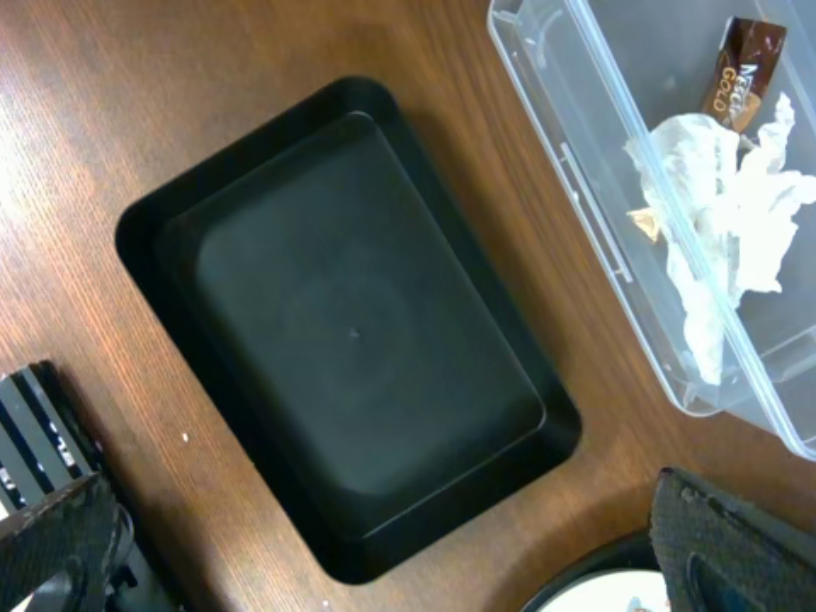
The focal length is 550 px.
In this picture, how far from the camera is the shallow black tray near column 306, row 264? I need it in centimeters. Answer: 36.5 cm
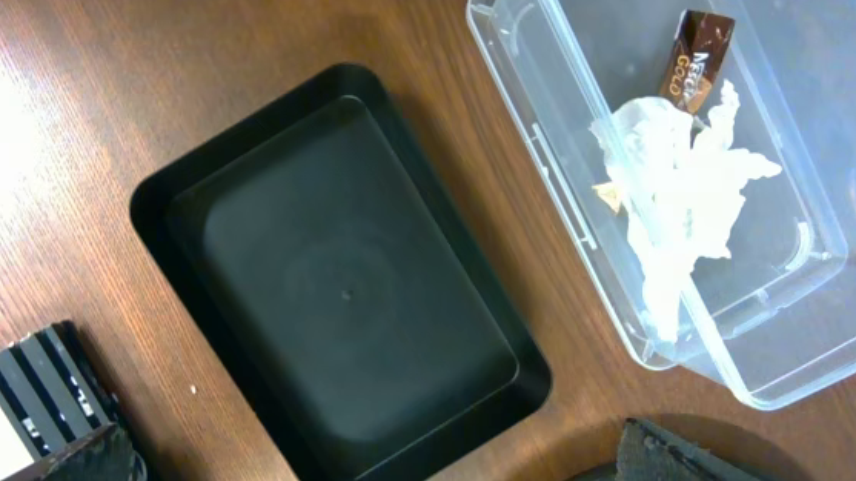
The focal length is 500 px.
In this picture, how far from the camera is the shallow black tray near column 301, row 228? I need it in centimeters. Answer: 36.3 cm
